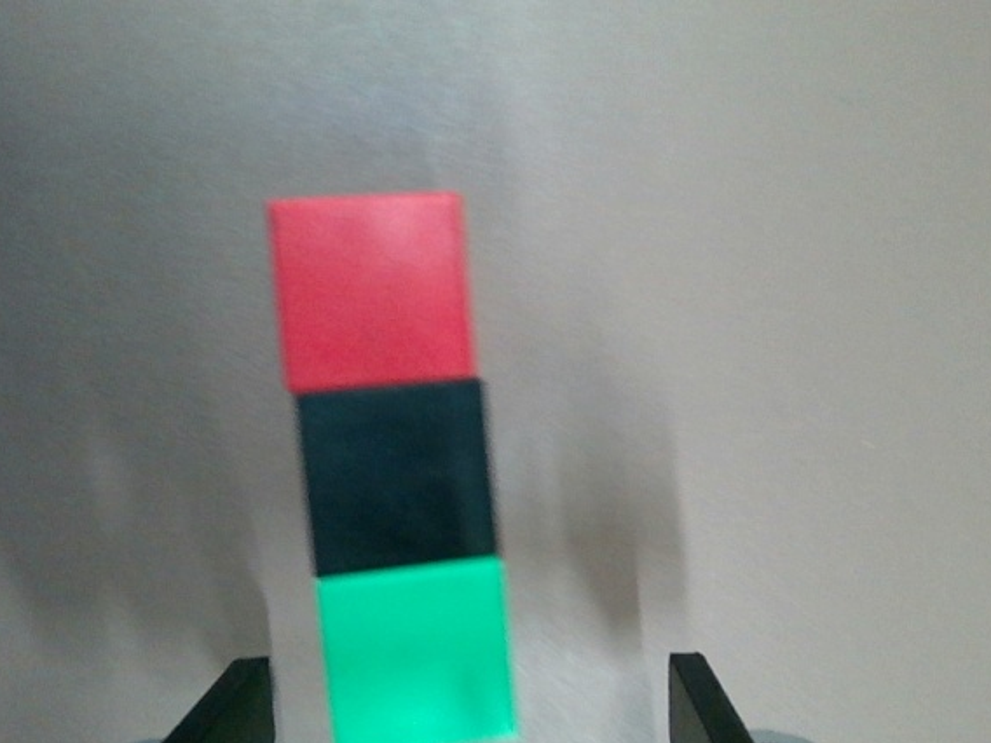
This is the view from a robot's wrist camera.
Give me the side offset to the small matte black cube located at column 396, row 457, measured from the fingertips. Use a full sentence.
The lateral move that lines the hand up with the small matte black cube located at column 396, row 457 is 11 mm to the left.
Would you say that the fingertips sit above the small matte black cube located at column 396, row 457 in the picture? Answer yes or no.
No.
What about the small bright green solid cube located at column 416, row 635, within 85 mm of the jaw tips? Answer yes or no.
Yes
